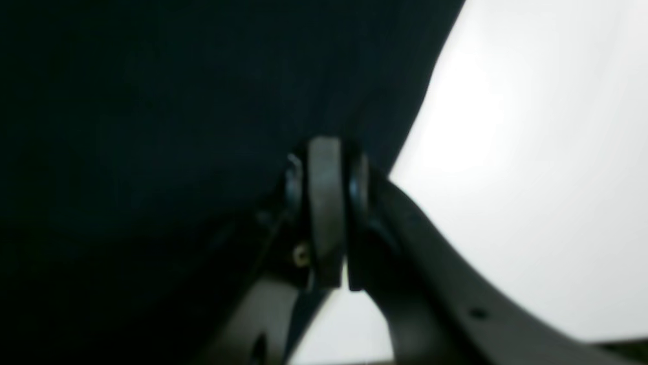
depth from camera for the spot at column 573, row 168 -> About 0.174 m
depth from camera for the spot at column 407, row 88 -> About 0.157 m
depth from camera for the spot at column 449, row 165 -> About 0.165 m
